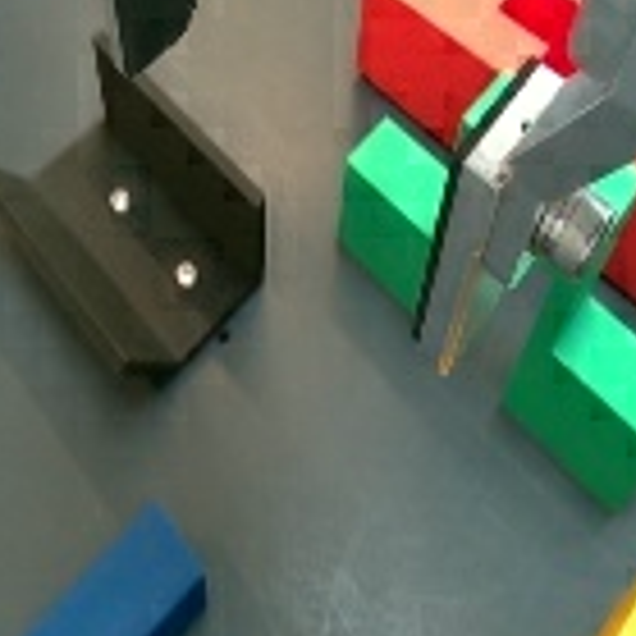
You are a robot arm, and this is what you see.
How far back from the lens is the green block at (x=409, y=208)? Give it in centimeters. About 32.6 centimeters from the camera.
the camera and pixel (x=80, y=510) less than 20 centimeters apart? No
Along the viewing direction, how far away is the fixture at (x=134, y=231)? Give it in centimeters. It's roughly 35.7 centimeters from the lens.
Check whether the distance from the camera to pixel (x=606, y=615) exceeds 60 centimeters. No
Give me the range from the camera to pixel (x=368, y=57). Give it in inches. 16.2 inches.
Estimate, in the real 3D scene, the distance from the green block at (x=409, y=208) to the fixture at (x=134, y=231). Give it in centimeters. Just about 13.7 centimeters.
